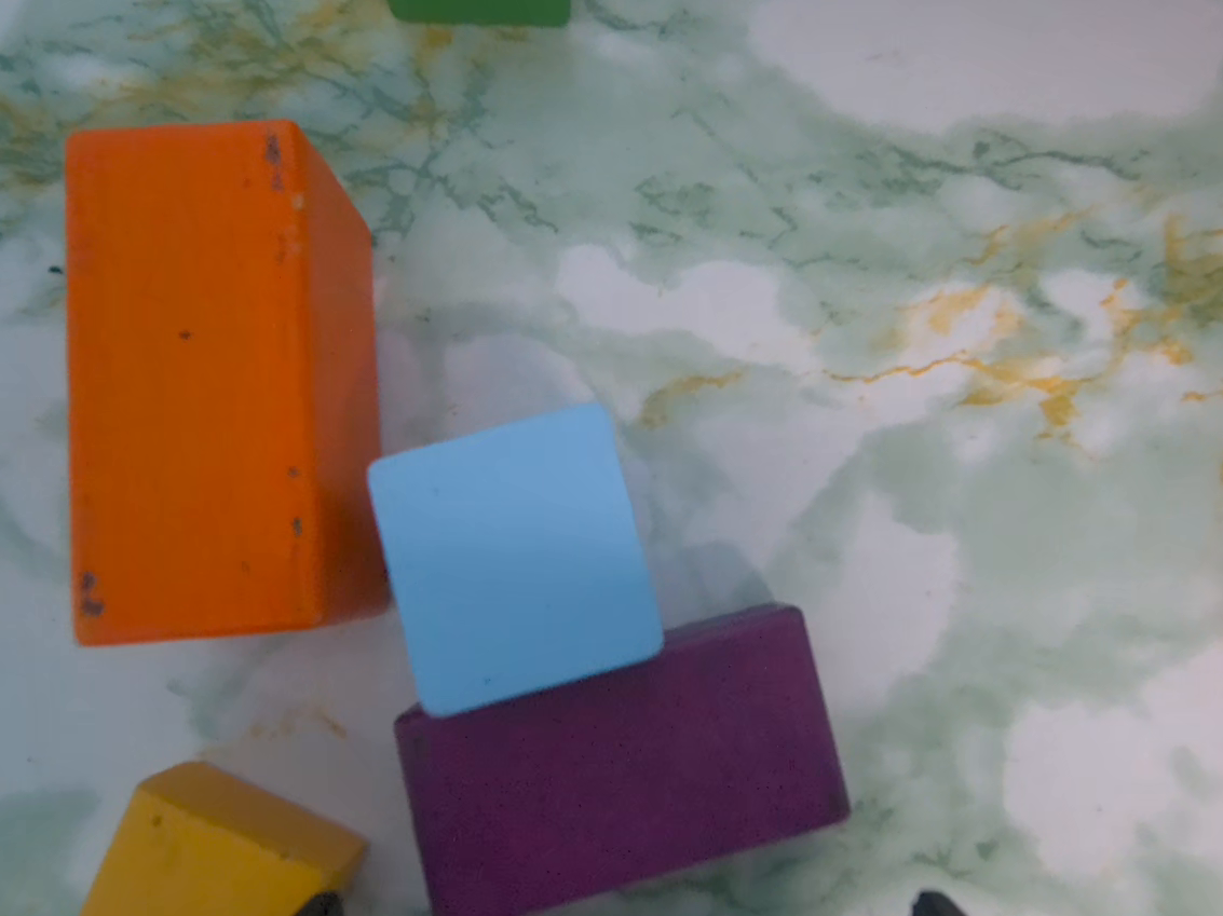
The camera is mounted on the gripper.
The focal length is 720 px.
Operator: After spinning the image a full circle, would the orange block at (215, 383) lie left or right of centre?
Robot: left
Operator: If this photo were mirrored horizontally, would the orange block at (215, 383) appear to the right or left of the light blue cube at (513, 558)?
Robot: right
